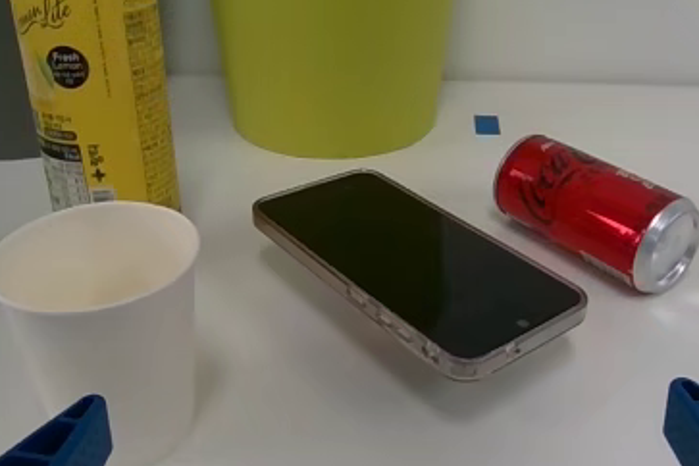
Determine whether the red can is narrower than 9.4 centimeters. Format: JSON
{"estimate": true}
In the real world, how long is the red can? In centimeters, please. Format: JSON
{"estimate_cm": 11.5}
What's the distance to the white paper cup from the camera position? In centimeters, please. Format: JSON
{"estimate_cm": 23.9}
